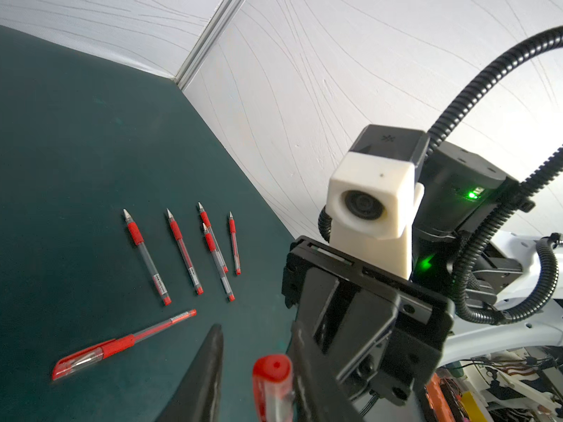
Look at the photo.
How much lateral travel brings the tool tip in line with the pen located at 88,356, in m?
That's 0.152 m to the left.
